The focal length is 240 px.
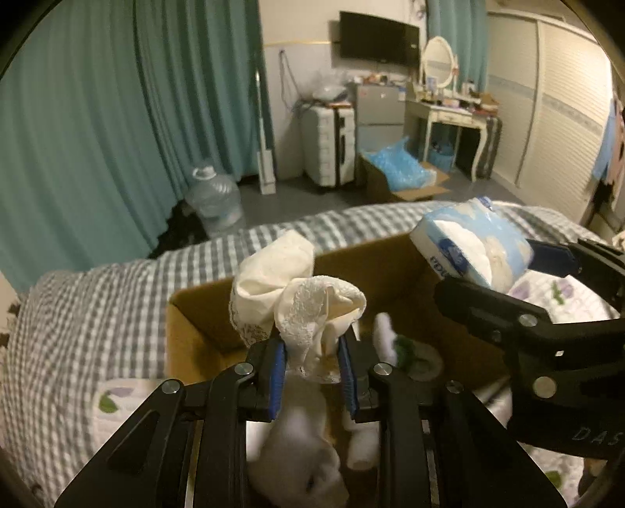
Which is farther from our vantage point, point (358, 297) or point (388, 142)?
point (388, 142)

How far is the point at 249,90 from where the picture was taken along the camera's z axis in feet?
4.755

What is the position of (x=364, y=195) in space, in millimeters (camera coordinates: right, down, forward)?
(394, -496, 1684)

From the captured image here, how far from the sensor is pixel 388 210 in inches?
13.61

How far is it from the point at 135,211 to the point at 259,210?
2.802 feet

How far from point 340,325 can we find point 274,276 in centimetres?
3.6

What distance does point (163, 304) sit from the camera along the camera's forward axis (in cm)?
25.8

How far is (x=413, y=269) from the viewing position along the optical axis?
21.0 cm

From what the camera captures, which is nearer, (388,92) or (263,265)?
(263,265)

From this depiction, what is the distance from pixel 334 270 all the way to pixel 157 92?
1.956 metres

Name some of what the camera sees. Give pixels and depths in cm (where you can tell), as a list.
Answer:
- open cardboard box (195, 324): 16.0 cm
- dressing table (453, 113): 139.4 cm
- water jug (213, 199)
- bunched cream lace cloth (289, 297)
- suitcase (328, 144): 144.9 cm

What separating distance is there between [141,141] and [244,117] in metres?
0.806

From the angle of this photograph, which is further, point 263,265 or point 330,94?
point 330,94

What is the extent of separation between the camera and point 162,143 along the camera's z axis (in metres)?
1.414

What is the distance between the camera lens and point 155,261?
1.042 feet

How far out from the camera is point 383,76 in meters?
1.307

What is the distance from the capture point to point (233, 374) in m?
0.071

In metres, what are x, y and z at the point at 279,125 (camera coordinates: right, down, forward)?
(-0.241, -1.069, 1.652)
